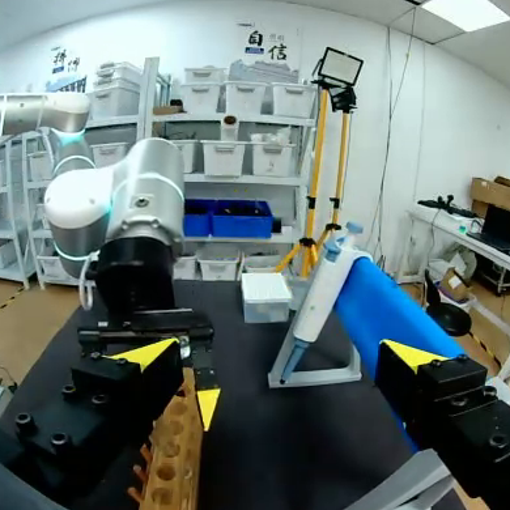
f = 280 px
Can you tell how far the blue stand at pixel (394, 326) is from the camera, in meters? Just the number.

0.195

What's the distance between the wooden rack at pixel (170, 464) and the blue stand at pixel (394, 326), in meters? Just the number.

0.254

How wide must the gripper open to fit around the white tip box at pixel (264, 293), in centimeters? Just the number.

10.8

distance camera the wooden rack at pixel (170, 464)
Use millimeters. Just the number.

195

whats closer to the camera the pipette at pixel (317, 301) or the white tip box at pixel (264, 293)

pipette

